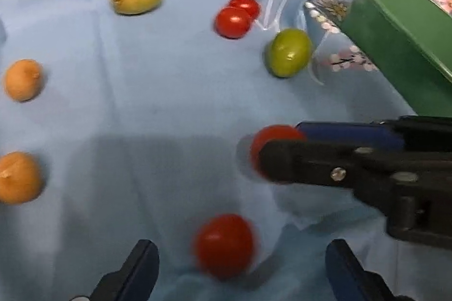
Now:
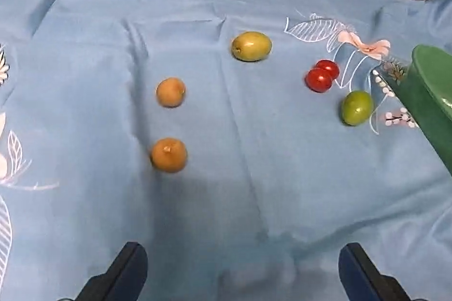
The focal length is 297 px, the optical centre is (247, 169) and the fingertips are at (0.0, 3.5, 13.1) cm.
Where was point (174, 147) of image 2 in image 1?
[14, 168]
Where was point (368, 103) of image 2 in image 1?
[304, 44]
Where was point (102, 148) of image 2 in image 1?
out of view
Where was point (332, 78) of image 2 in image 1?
[252, 19]
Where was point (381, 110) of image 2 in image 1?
[324, 52]
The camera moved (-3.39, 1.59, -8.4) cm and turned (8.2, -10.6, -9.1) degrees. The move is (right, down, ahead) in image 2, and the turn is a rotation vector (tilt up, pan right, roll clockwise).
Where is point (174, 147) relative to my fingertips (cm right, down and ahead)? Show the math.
Match in image 1: (14, 168)
Lens distortion: too large to triangulate
Estimated depth ≈ 20.9 cm
Right of the camera = (x - centre x) · depth / focal length = (174 - 247) · 20.9 / 297 = -5.1 cm
Down from the camera = (y - centre y) · depth / focal length = (147 - 169) · 20.9 / 297 = -1.5 cm
From the fingertips = (right, down, depth) - fingertips = (-5.1, -1.5, 20.9) - (0.0, 3.5, 13.1) = (-5.1, -5.0, 7.8) cm
Would closing now pinch that exact spot? no
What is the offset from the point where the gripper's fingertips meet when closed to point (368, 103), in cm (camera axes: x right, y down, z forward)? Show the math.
Match in image 1: (304, 44)
Lens distortion: too large to triangulate
Estimated depth ≈ 29.0 cm
Right of the camera ≈ 12.8 cm
Down from the camera ≈ -6.9 cm
From the fingertips = (right, down, depth) - fingertips = (12.8, -6.9, 29.0) - (0.0, 3.5, 13.1) = (12.8, -10.4, 15.9) cm
Would closing now pinch that exact spot? no
